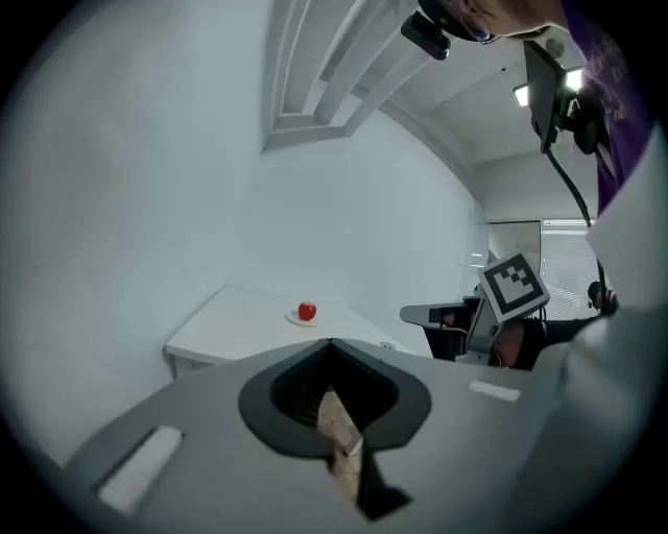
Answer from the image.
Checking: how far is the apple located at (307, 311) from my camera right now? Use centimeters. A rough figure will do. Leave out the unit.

66

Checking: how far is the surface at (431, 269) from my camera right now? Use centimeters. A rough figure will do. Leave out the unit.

142

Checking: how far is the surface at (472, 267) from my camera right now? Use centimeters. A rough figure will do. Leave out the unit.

182

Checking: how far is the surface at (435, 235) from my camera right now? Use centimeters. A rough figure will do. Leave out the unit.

142

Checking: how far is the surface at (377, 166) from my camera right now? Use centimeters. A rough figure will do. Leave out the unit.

109

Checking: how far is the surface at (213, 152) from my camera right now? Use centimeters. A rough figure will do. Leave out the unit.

32

